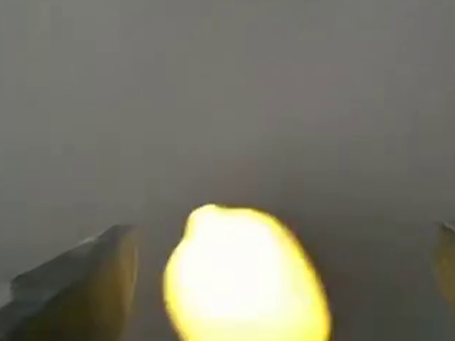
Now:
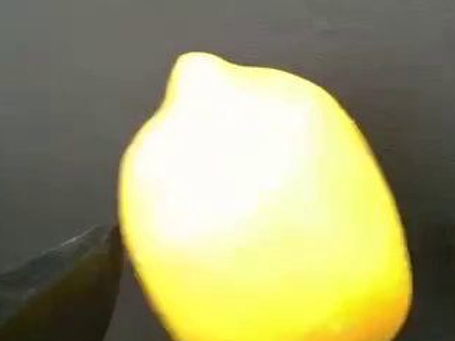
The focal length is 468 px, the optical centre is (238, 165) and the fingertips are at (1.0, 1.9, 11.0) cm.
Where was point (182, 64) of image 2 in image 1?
[196, 213]
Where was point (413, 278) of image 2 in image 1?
[333, 322]
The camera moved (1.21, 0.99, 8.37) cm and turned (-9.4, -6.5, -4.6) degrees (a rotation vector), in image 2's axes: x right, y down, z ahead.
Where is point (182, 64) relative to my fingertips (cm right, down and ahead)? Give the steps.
Match in image 1: (196, 213)
Lens distortion: small
Without the rotation = (196, 213) rotated by (9.4, 6.5, 4.6) degrees = (249, 135)
Disparity in y = 135 − 64 = 71 px
Pixels from centre = 135 − 165 = -30 px
Depth = (focal length × move down − pixels from centre × move ahead) ÷ disparity = (468 × 0.99 − (-30) × 8.37) ÷ 71 = (463.32 − (-251.1)) ÷ 71 = 714.42 ÷ 71 = 10.1 cm
Right of the camera = (x − centre x) × depth ÷ focal length = (182 − 238) × 10.1 ÷ 468 = -1.2 cm
Down from the camera = (y − centre y) × depth ÷ focal length = (64 − 165) × 10.1 ÷ 468 = -2.2 cm
Offset = (right, down, depth) − fingertips = (-1.2, -2.2, 10.1) − (1.0, 1.9, 11.0) = (-2.2, -4.1, -0.9) cm
Between the fingers? no
